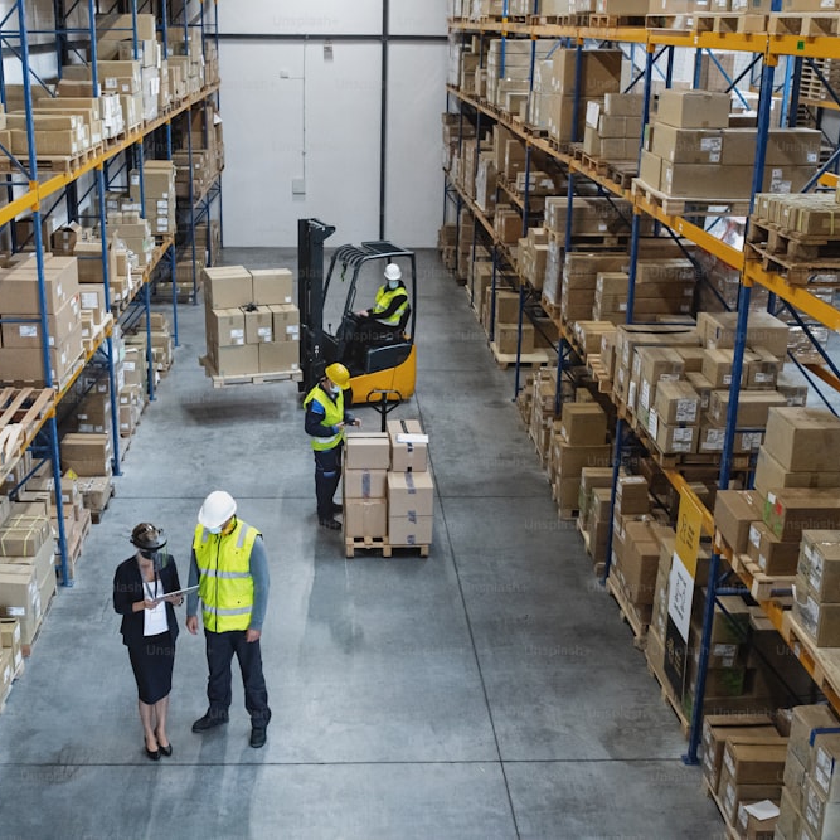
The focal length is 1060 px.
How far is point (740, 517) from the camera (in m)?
6.348
